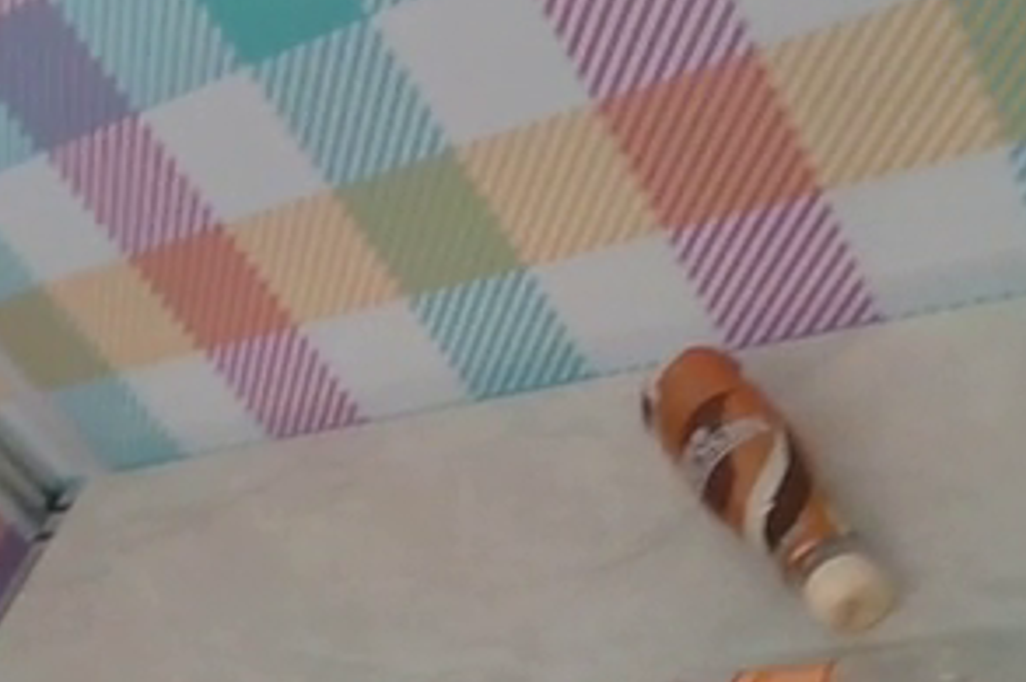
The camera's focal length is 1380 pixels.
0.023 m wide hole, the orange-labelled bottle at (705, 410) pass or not No
